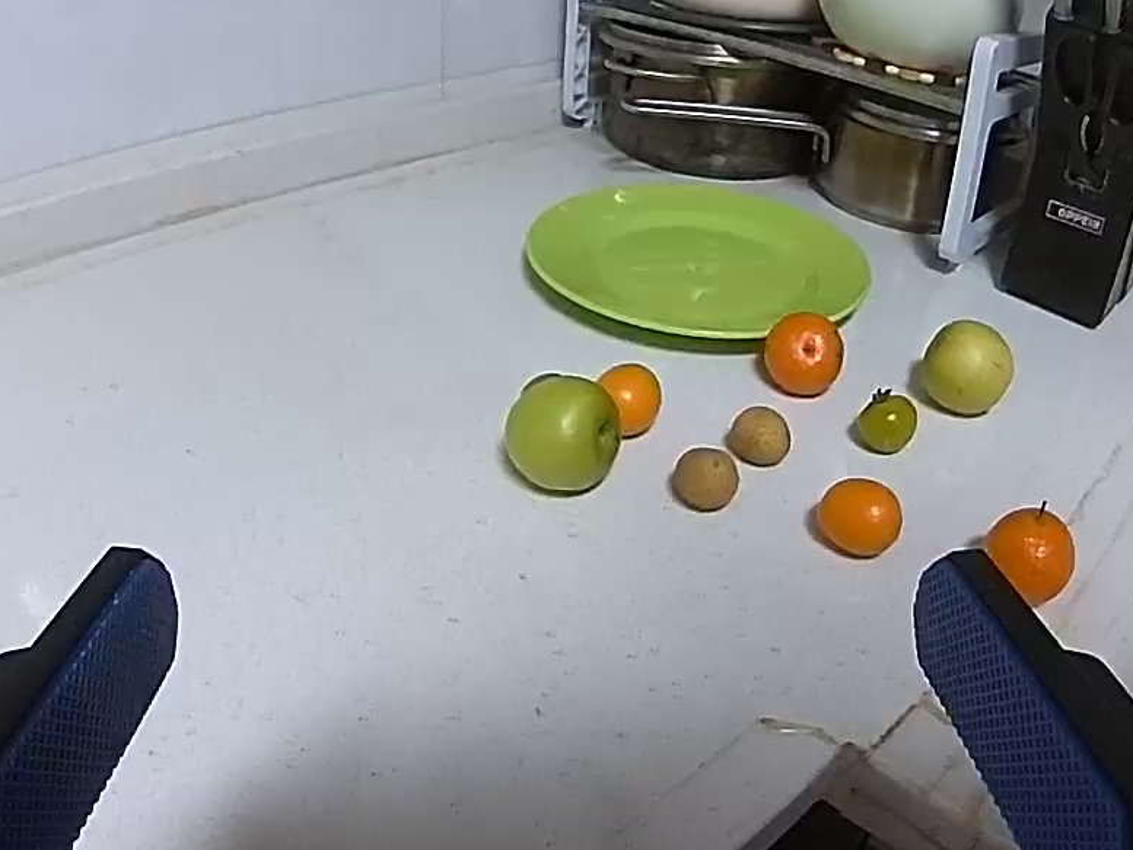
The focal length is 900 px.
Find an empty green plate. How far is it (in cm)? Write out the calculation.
Position in the image: (699, 263)
Opposite edges: (527, 231), (868, 292)
Size in the image = √((868 - 527)² + (292 - 231)²) = 346 px
Physical size ≈ 22.2 cm
Depth = focal length · physical size / size in the image = 900 · 22.2 / 346 = 57.7 cm
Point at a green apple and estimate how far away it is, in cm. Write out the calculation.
Position in the image: (560, 430)
Opposite edges: (547, 494), (577, 374)
Size in the image = √((577 - 547)² + (494 - 374)²) = 124 px
Physical size ≈ 5.3 cm
Depth = focal length · physical size / size in the image = 900 · 5.3 / 124 = 38.5 cm
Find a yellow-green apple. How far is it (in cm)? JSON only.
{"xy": [966, 369], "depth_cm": 42.4}
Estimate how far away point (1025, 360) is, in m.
0.496
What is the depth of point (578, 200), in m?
0.640
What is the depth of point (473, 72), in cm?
78.6
